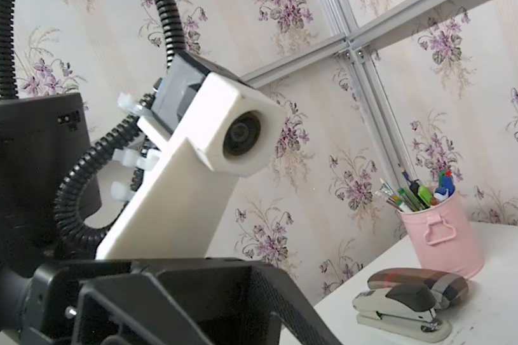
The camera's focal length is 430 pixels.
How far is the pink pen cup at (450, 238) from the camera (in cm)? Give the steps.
Actual span ~ 8.5 cm
Edges: (415, 253), (471, 230)
Span in pixels = sqrt((471 - 415)**2 + (253 - 230)**2) = 61 px
Depth = focal length * actual span / span in pixels = 430 * 8.5 / 61 = 59.9 cm
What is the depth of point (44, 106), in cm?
19.6
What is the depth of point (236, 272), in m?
0.187
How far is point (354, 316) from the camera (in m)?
0.661
